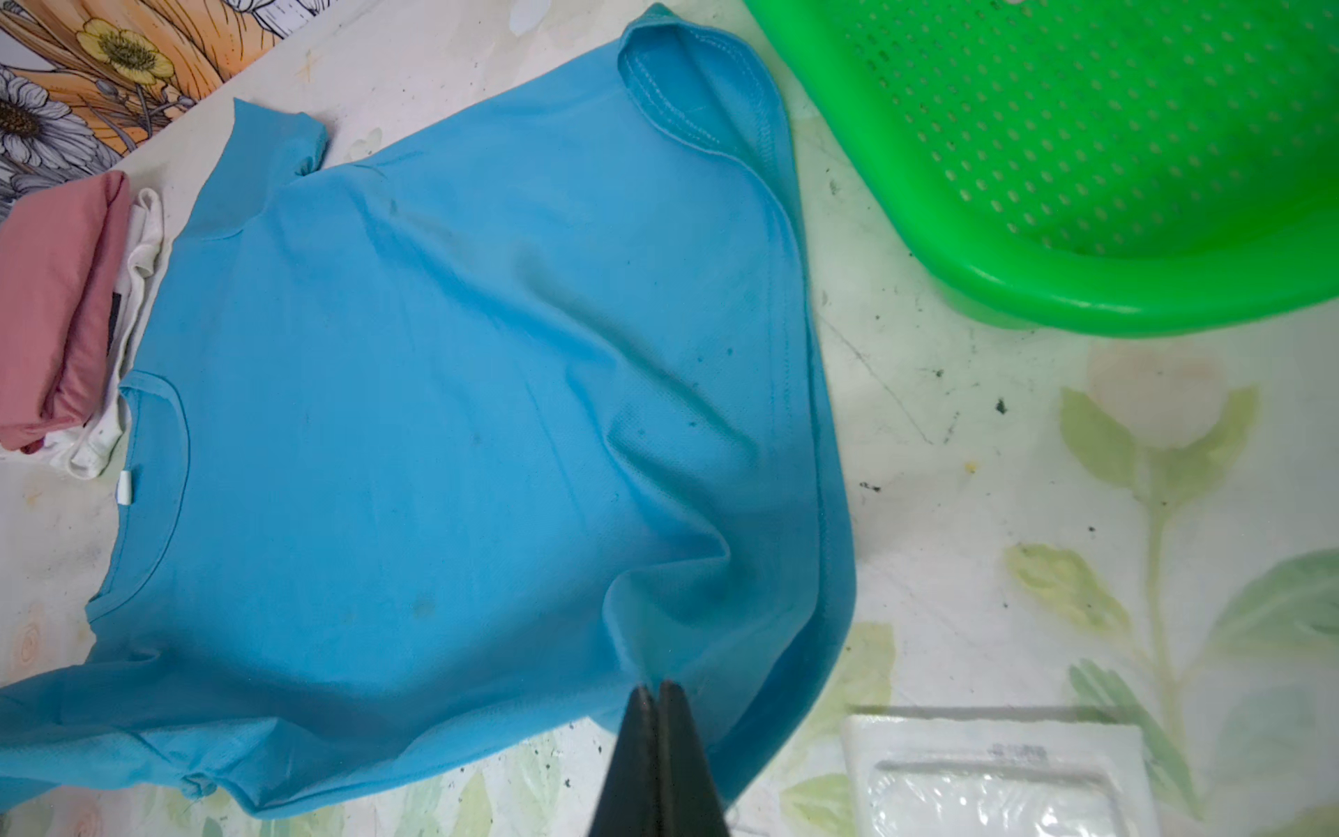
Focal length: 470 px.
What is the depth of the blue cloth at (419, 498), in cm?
27.7
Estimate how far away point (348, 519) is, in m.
0.296
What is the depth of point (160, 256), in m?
0.432
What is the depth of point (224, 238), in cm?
38.9
